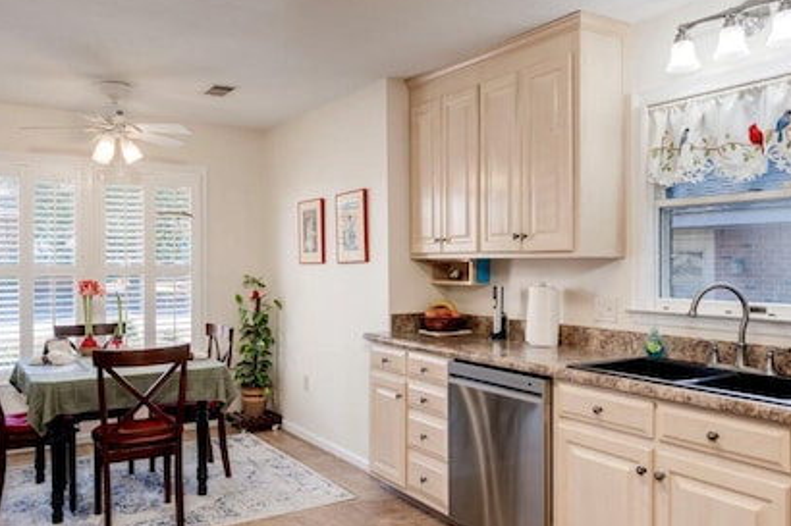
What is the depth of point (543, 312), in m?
3.458
